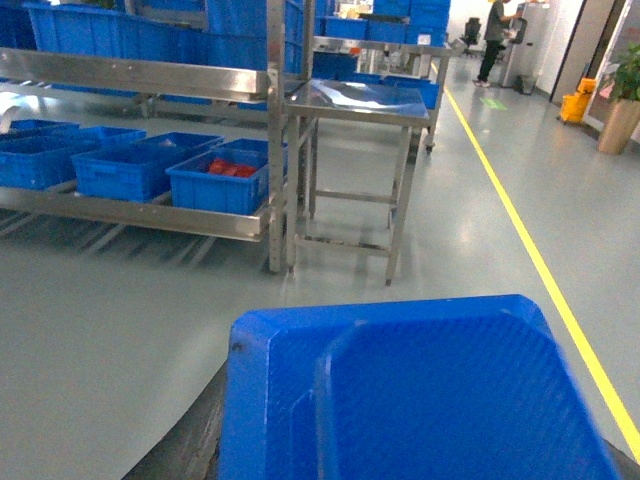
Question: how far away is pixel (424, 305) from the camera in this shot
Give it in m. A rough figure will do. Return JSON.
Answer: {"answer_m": 0.07}

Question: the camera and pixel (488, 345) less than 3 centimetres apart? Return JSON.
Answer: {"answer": false}

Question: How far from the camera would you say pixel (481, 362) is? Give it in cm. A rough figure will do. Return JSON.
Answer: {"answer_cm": 7}

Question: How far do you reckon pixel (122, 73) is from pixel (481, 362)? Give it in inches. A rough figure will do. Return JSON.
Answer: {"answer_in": 64}

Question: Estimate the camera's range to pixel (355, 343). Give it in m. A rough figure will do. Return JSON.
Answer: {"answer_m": 0.07}

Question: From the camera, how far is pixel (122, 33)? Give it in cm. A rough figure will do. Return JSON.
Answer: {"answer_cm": 140}

